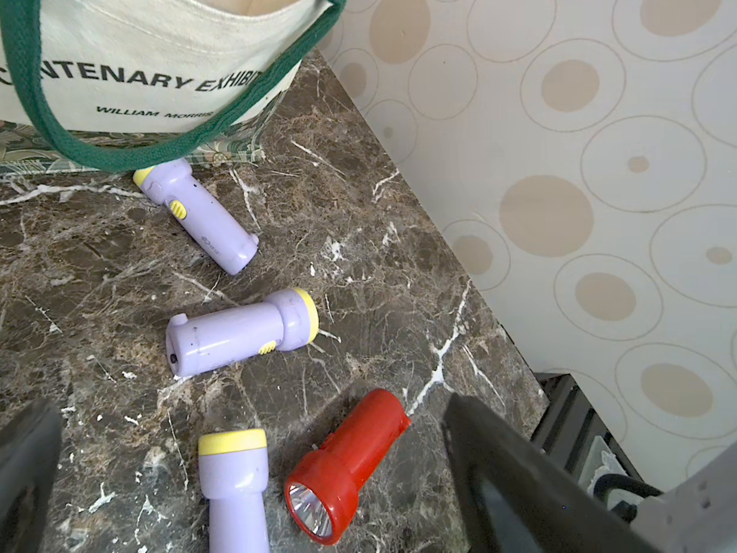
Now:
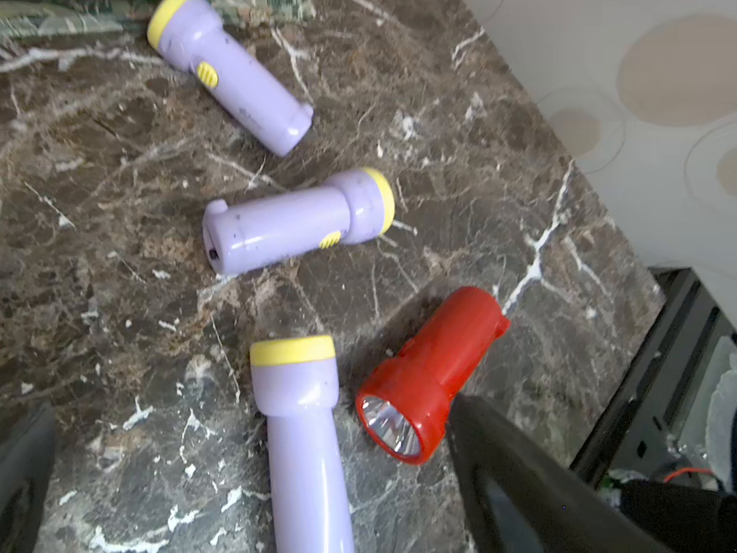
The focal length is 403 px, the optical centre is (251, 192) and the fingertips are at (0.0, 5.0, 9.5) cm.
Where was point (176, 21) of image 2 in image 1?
[157, 171]
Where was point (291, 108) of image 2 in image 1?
[241, 238]
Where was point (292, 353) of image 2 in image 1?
[233, 443]
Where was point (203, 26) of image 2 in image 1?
[178, 174]
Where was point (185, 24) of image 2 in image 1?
[164, 173]
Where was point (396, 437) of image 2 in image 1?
[315, 521]
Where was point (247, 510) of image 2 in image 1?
out of view
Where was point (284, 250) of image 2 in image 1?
[230, 356]
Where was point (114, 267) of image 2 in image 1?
[91, 368]
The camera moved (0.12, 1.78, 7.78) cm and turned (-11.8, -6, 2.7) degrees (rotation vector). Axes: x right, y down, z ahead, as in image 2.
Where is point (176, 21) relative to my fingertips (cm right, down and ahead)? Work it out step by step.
Same point in image 1: (157, 171)
Lens distortion: small, but non-square pixels can throw off triangulation
Depth ~ 25.4 cm
Right of the camera ~ -4.7 cm
Down from the camera ~ -10.1 cm
From the fingertips = (right, down, depth) - fingertips = (-4.7, -10.1, 25.4) - (0.0, 5.0, 9.5) = (-4.7, -15.1, 15.9) cm
Between the fingers? no
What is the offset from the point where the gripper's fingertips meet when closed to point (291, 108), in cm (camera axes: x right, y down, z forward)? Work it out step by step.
Same point in image 1: (241, 238)
Lens distortion: small, but non-square pixels can throw off triangulation
Depth ~ 26.9 cm
Right of the camera ~ 2.7 cm
Down from the camera ~ -5.3 cm
From the fingertips = (right, down, depth) - fingertips = (2.7, -5.3, 26.9) - (0.0, 5.0, 9.5) = (2.7, -10.3, 17.4) cm
Between the fingers? no
